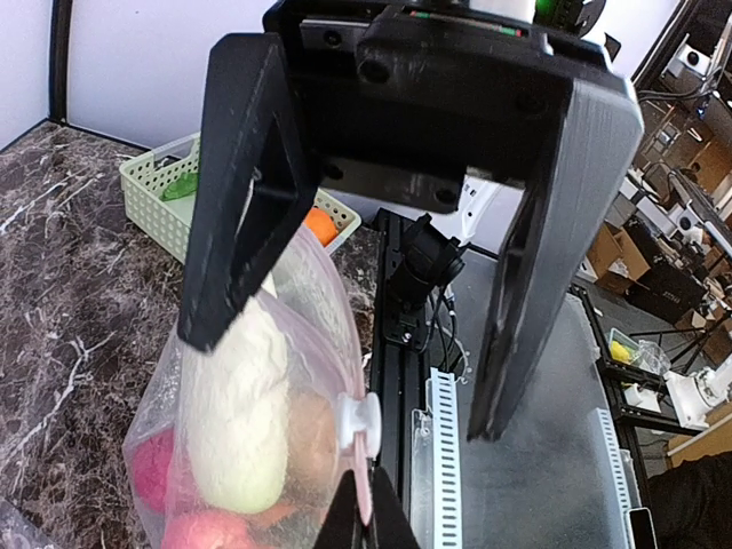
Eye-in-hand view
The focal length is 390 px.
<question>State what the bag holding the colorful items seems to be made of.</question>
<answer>It seems to be made of thin, see-through plastic.</answer>
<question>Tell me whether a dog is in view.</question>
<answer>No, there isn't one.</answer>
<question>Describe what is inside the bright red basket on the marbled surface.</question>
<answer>The basket is pale green or cream rather than red, and it holds a green item and an orange one.</answer>
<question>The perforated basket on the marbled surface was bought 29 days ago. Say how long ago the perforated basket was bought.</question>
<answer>29 days ago</answer>
<question>Pixel x=176, y=279 nearer to the lens than the spot at pixel x=364, y=475?</question>
<answer>No</answer>
